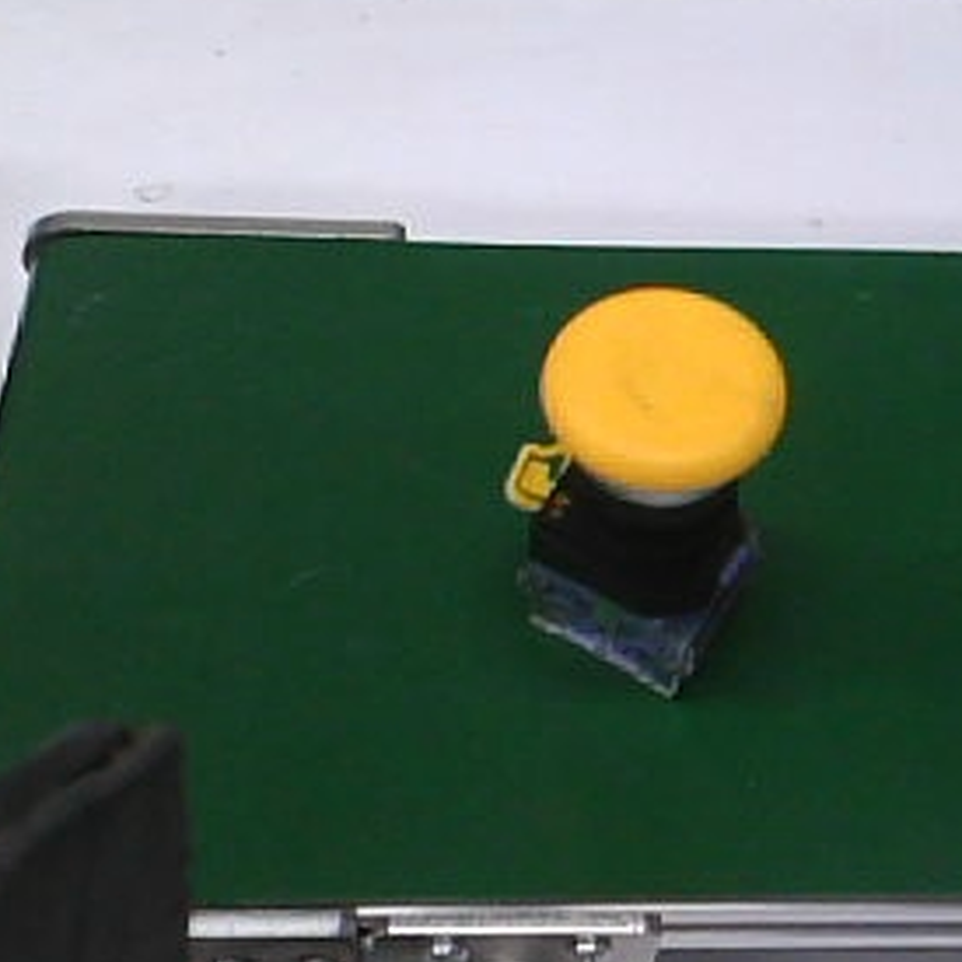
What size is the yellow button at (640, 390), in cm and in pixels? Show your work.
Real size ≈ 3.8 cm
Opposite edges: (543, 390), (785, 390)
Size in pixels = 785 - 543 = 242 px
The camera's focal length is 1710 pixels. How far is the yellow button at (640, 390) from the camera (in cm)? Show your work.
Distance from the camera = focal length · real size / size in pixels = 1710 · 3.8 / 242 = 26.9 cm
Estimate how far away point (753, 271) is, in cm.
37.1
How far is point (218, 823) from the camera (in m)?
0.292
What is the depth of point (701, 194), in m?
0.475
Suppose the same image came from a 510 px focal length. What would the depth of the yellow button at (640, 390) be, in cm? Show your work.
Distance from the camera = focal length · real size / size in pixels = 510 · 3.8 / 242 = 8.0 cm
